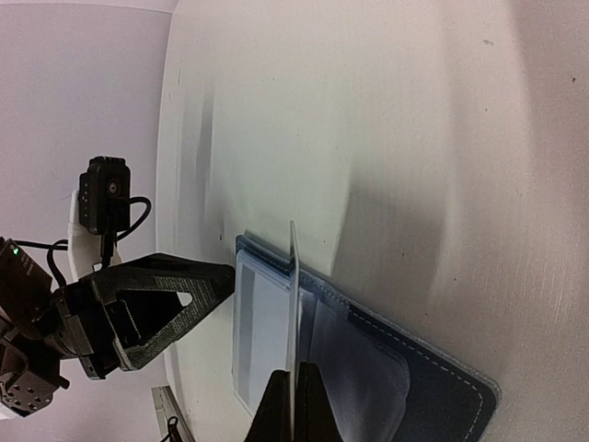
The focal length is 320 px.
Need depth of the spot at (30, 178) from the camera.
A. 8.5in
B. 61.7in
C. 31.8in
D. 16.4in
D. 16.4in
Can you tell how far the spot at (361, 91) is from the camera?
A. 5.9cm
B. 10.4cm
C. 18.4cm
B. 10.4cm
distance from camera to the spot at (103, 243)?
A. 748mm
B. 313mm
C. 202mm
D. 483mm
C. 202mm
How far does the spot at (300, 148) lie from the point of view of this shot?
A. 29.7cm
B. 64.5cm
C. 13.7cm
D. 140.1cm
C. 13.7cm
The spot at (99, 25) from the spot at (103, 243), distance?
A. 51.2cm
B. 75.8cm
A. 51.2cm
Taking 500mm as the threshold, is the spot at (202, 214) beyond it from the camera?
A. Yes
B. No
B. No
